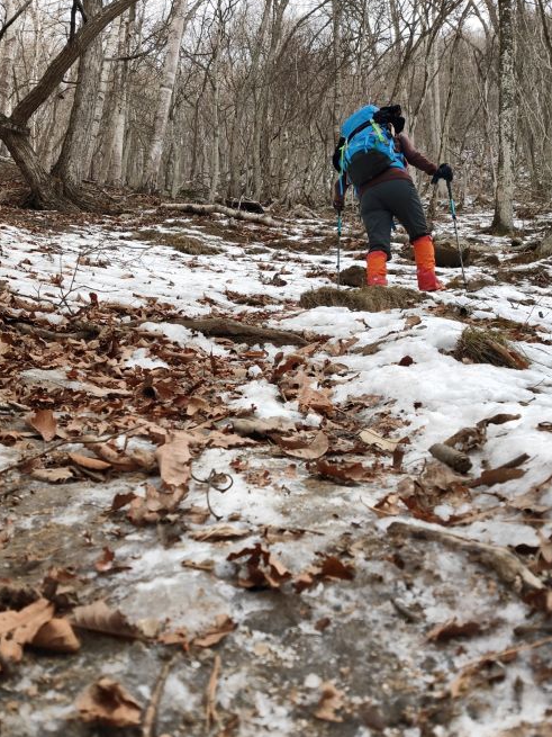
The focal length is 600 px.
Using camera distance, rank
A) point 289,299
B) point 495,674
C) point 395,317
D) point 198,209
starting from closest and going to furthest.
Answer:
1. point 495,674
2. point 395,317
3. point 289,299
4. point 198,209

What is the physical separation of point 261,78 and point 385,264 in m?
13.6

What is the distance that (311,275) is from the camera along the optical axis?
8167 millimetres

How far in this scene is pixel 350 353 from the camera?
4.43 meters

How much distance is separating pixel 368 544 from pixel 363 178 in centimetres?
537

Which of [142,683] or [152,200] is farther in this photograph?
[152,200]

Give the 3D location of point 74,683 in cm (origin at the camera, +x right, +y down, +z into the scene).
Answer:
(-46, 71, 132)

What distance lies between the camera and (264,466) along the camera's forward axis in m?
2.58

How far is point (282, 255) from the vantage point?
9.74 meters

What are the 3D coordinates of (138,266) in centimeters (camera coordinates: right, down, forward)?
(-177, -131, 778)

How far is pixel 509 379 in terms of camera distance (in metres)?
3.57

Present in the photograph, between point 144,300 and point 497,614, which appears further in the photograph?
point 144,300

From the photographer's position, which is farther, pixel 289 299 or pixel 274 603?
pixel 289 299

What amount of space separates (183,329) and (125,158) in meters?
27.3

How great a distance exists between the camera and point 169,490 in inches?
88.4

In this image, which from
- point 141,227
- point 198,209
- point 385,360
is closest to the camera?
point 385,360

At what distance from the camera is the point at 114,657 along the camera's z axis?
141cm

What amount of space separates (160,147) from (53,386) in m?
12.7

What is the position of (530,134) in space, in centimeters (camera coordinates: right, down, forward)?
(800, -735, 1960)

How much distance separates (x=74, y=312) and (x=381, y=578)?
415 cm

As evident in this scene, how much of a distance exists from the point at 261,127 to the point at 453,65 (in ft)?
19.3

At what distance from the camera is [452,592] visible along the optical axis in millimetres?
1642

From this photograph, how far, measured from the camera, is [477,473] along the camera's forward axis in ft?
7.80
